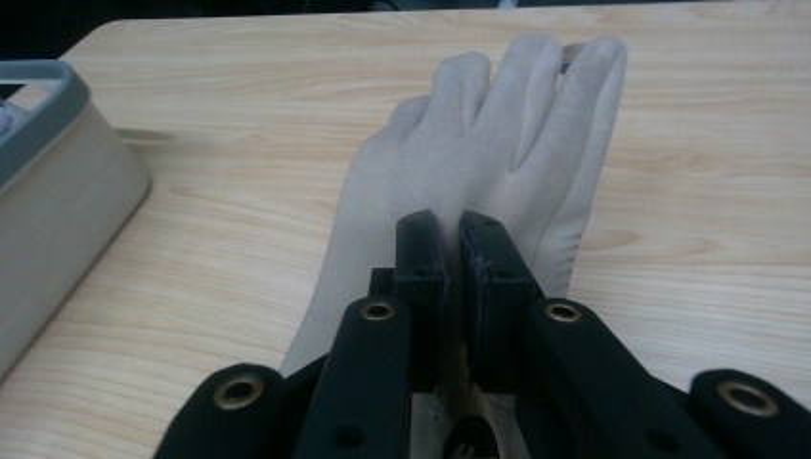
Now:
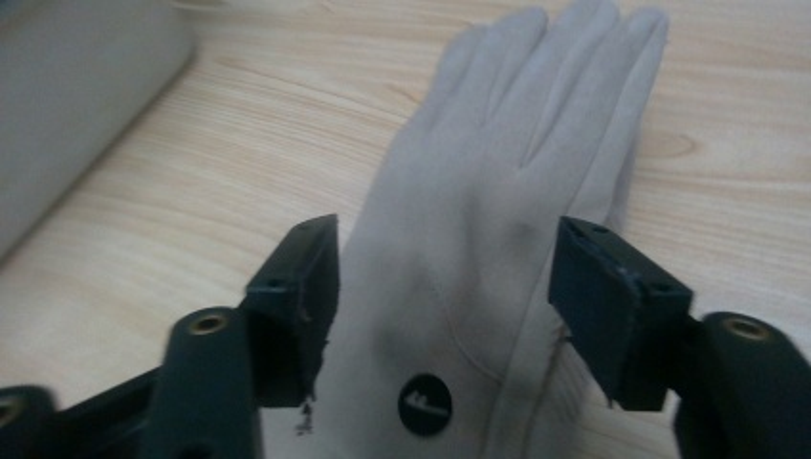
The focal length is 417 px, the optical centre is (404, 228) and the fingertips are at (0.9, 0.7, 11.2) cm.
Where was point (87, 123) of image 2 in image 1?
[62, 262]
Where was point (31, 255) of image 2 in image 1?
[16, 386]
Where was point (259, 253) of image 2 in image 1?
[224, 356]
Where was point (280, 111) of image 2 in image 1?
[229, 231]
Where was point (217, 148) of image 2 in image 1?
[177, 268]
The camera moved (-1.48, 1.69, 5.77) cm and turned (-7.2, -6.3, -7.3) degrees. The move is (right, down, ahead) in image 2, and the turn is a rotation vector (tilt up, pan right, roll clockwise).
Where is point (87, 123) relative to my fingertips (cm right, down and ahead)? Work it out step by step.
In image 1: (62, 262)
Lens distortion: small
Corrected for the turn = (62, 262) rotated by (7.2, 6.3, 7.3) degrees = (133, 171)
Parallax in y = 171 − 123 = 48 px
Pixels from centre = 171 − 228 = -57 px
Depth = (focal length × move down − pixels from centre × move ahead) / parallax = (417 × 1.69 − (-57) × 5.77) / 48 = (704.73 − (-328.89)) / 48 = 1033.62 / 48 = 21.5 cm
Right of the camera ≈ -16.6 cm
Down from the camera ≈ -5.5 cm
Offset = (right, down, depth) − fingertips = (-16.6, -5.5, 21.5) − (0.9, 0.7, 11.2) = (-17.5, -6.2, 10.3) cm
Between the fingers? no
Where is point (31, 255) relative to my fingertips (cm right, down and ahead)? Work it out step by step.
In image 1: (16, 386)
Lens distortion: small
Corrected for the turn = (16, 386) rotated by (7.2, 6.3, 7.3) degrees = (92, 276)
Parallax in x = 92 − 31 = 61 px
Pixels from centre = 92 − 404 = -312 px
Depth = (focal length × move right − pixels from centre × move ahead) / parallax = (417 × (-1.48) − (-312) × 5.77) / 61 = (-617.16 − (-1800.24)) / 61 = 1183.08 / 61 = 19.4 cm
Right of the camera ≈ -17.6 cm
Down from the camera ≈ 1.2 cm
Offset = (right, down, depth) − fingertips = (-17.6, 1.2, 19.4) − (0.9, 0.7, 11.2) = (-18.5, 0.5, 8.2) cm
Between the fingers? no
